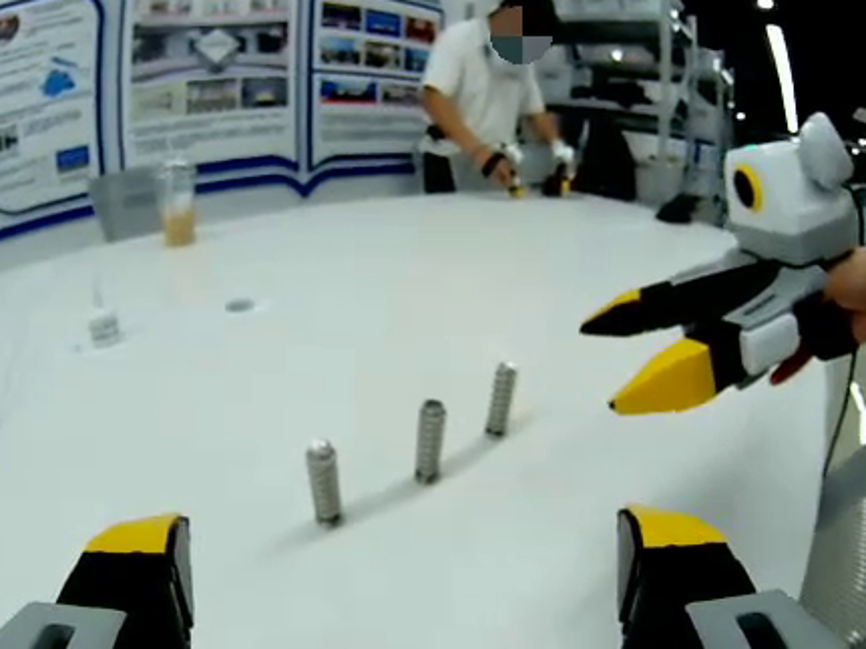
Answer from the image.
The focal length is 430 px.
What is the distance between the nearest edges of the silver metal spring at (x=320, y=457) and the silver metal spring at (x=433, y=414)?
53 millimeters

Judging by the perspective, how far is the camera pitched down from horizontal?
25°

